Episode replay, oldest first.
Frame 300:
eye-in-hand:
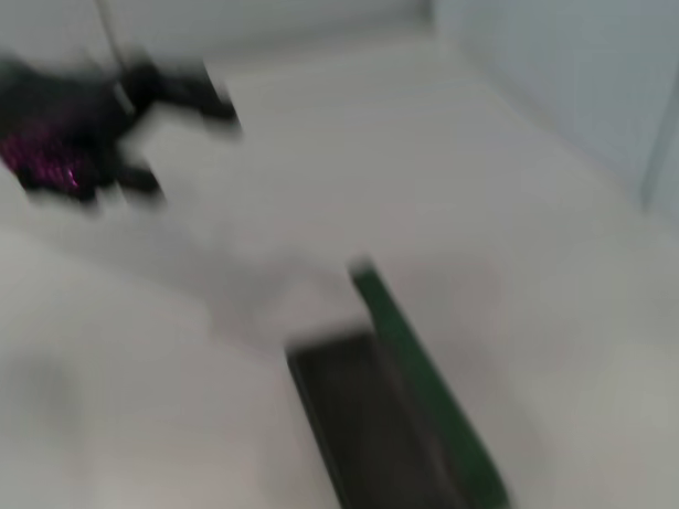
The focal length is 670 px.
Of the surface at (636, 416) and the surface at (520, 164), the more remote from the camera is the surface at (520, 164).
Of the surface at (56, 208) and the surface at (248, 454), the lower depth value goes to the surface at (248, 454).
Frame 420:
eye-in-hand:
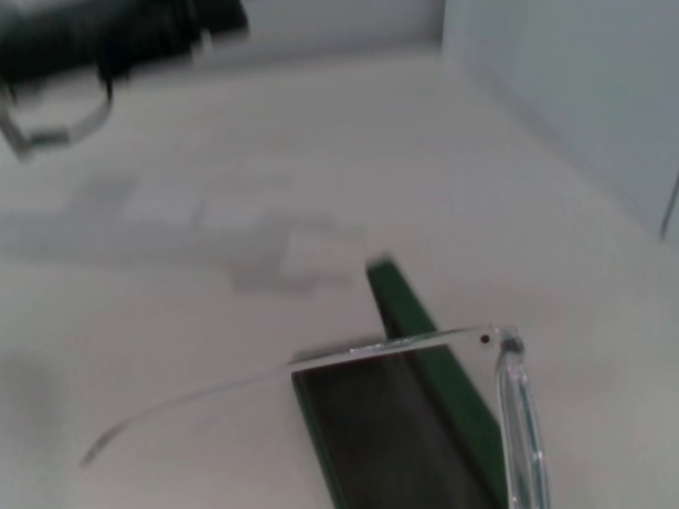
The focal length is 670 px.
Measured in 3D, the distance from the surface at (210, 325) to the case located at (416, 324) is 166 millimetres.
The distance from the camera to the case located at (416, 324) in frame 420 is 341 millimetres.
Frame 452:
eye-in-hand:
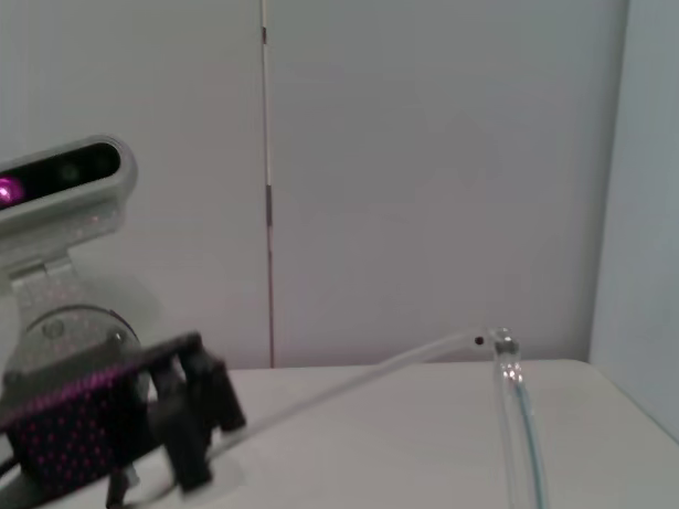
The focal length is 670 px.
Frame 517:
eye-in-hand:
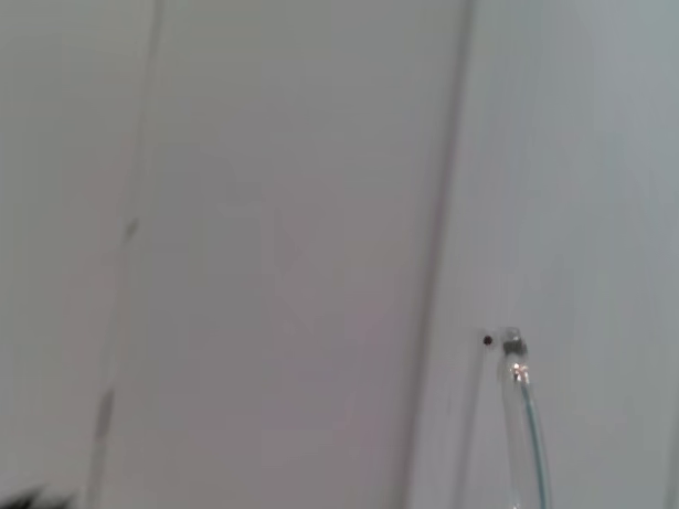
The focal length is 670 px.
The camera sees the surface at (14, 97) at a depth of 685 millimetres.
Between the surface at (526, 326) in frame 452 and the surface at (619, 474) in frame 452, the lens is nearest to the surface at (619, 474) in frame 452.
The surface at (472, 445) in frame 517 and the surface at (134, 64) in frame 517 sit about 553 millimetres from each other.
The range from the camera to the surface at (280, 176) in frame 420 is 595 millimetres.
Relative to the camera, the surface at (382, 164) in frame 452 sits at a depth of 710 millimetres.
